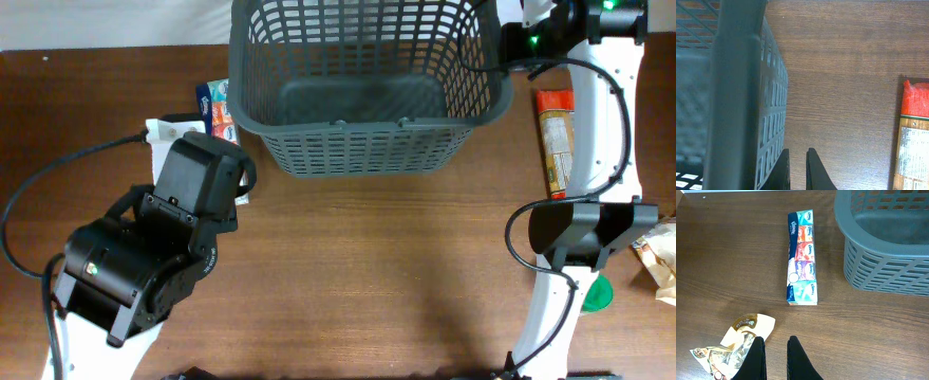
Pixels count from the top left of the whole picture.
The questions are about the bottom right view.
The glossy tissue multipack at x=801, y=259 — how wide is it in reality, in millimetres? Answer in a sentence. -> A gripper closing on the glossy tissue multipack at x=801, y=259 needs an opening of about 68 mm.
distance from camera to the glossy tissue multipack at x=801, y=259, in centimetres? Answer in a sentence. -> The glossy tissue multipack at x=801, y=259 has a depth from the camera of 44 cm.
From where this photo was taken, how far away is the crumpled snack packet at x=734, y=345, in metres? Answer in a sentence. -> The camera sees the crumpled snack packet at x=734, y=345 at a depth of 0.41 m.
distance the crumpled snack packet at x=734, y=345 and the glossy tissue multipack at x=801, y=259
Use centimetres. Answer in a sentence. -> The 3D distance between the crumpled snack packet at x=734, y=345 and the glossy tissue multipack at x=801, y=259 comes to 27 cm.
